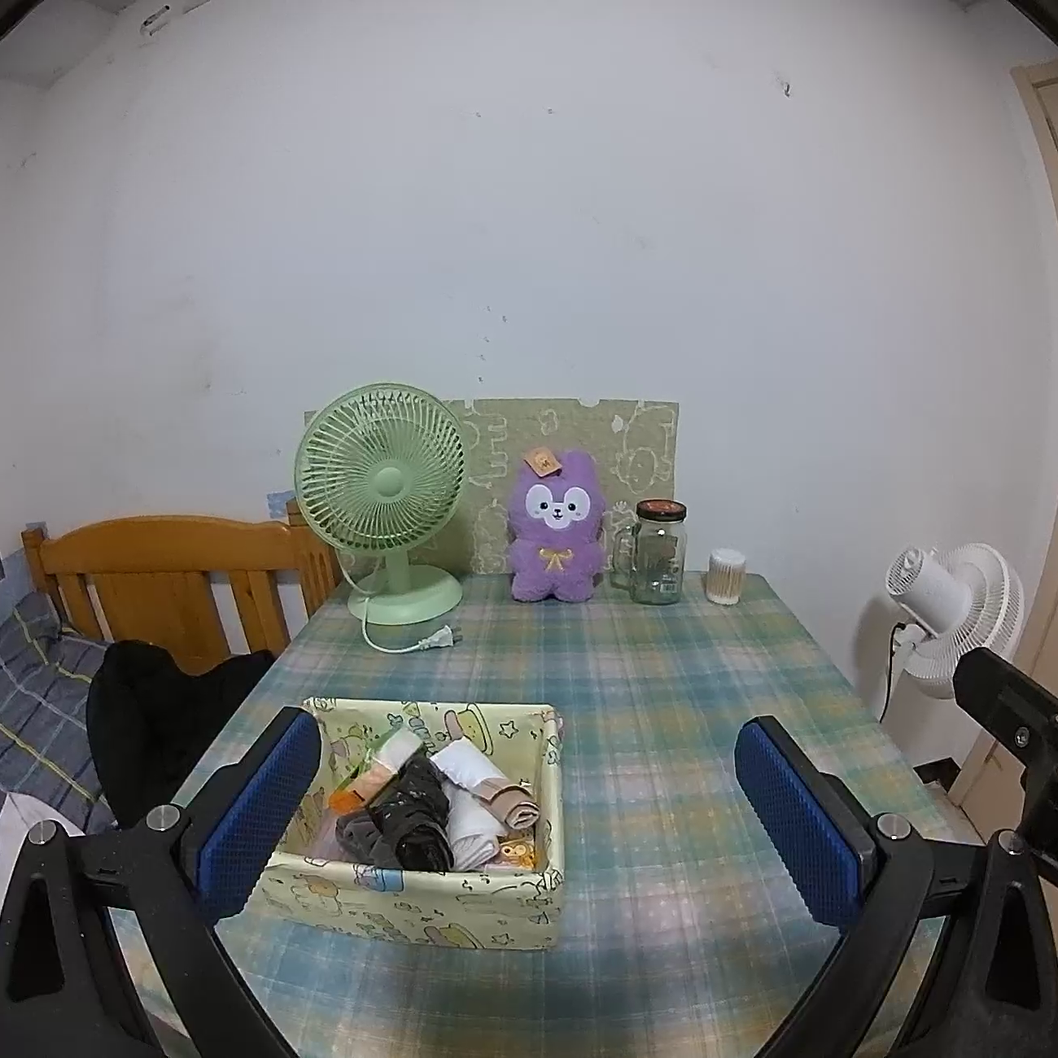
Q: Suppose a detector swapped the horizontal pixel positions of the green desk fan at x=386, y=505 and the purple plush toy at x=557, y=530, with x growing rightward. Would the x-value it gives the green desk fan at x=386, y=505 be too large or too small?
(a) too small
(b) too large
A: b
Q: To increase the gap between the white fan at x=951, y=611 and the white roll at x=469, y=774 by moving only the white fan at x=951, y=611, do I sweep it left or right in the image?
(a) right
(b) left
A: a
Q: Consider two claims. First: the white roll at x=469, y=774 is farther from the lens than the white fan at x=951, y=611. Second: the white fan at x=951, y=611 is farther from the lens than the white roll at x=469, y=774. Which one is wrong, the first claim or the second claim?
(a) the second claim
(b) the first claim
A: b
Q: If some code reports x(the white fan at x=951, y=611) > x(the tan roll at x=516, y=808) for this photo, which way across the image, left or right, does its x-axis run?
(a) left
(b) right
A: b
Q: Turning the photo upside down by spinning it 180 degrees, on which side would the wooden headboard at x=170, y=570 appear, right or left?
(a) left
(b) right
A: b
Q: Which of the purple plush toy at x=557, y=530 or the white roll at x=469, y=774 would a ball rolled straight from the camera at constant speed hit first, if aimed at each in turn?
(a) the white roll
(b) the purple plush toy
A: a
